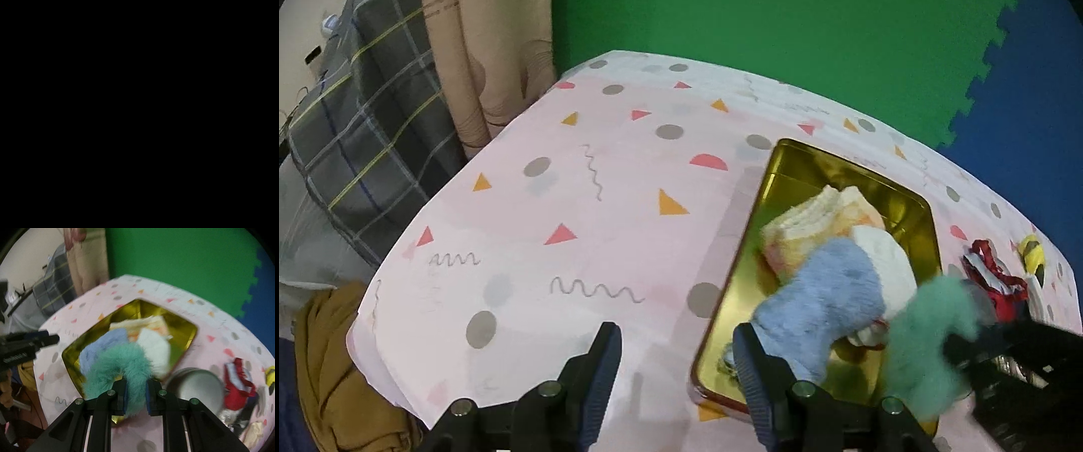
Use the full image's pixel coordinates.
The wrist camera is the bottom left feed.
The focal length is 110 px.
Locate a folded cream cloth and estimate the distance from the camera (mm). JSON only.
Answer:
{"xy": [147, 323], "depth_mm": 226}

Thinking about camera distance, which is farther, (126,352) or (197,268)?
(197,268)

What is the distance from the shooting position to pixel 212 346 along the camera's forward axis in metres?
0.210

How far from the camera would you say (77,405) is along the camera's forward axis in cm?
5.8

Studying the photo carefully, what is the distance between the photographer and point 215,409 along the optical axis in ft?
0.335

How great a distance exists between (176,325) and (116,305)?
8.08 inches

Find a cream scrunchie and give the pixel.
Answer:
[256, 431]

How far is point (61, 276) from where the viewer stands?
0.516 m

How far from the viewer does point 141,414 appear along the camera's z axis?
0.492 feet

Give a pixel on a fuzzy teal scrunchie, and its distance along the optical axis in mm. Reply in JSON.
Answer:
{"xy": [118, 363], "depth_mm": 103}

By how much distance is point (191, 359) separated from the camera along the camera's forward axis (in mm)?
201

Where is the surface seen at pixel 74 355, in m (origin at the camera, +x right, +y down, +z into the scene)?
(-0.139, 0.024, 0.210)

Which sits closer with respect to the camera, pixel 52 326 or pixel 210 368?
pixel 210 368

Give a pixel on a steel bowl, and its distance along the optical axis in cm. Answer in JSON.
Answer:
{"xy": [197, 386], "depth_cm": 12.9}

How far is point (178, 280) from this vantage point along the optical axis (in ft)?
1.195

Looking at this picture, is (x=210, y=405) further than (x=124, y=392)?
Yes

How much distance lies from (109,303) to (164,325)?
224 mm

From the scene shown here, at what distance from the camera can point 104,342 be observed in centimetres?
18.1

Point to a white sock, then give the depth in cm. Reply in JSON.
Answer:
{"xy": [154, 346], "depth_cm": 18.0}

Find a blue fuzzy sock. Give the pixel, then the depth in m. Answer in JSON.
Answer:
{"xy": [103, 341], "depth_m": 0.183}

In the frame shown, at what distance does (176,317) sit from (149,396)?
7.52 inches

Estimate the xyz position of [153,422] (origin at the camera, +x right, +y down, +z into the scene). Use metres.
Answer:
(0.028, 0.126, 0.139)

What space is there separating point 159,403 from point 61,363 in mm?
253
